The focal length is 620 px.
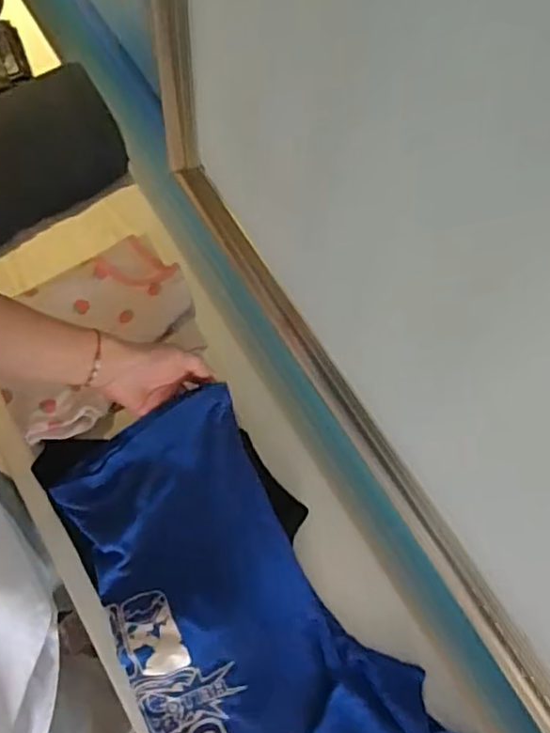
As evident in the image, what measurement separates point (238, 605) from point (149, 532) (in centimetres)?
13.1

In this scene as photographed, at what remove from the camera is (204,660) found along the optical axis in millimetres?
609

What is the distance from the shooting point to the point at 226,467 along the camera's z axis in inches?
27.32

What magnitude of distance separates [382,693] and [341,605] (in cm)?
14.6

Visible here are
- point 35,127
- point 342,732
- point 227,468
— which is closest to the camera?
point 342,732

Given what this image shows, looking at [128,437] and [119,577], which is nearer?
[119,577]

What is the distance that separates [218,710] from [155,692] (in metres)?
0.070

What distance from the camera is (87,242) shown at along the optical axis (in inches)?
36.57

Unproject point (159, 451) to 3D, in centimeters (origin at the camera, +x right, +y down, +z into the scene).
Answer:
(-13.6, 10.1, 70.7)

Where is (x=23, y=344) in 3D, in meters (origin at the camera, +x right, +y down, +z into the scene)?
(-0.224, -0.018, 0.539)

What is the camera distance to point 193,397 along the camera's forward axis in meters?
0.709

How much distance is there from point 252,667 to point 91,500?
0.258 m

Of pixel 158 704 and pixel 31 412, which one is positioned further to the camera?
pixel 31 412

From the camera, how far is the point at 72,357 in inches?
23.25

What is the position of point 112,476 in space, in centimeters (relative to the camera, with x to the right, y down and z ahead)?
(-18.9, 12.9, 69.2)

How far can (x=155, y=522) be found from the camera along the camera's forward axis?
2.200 feet

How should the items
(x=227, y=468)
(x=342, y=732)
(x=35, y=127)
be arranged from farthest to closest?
(x=35, y=127) → (x=227, y=468) → (x=342, y=732)

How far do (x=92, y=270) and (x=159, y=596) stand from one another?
454 millimetres

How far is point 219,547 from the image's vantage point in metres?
0.655

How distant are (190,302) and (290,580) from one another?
0.384 metres

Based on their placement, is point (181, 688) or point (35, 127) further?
point (35, 127)

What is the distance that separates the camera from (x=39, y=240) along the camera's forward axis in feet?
3.035

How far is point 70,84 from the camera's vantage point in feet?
3.478
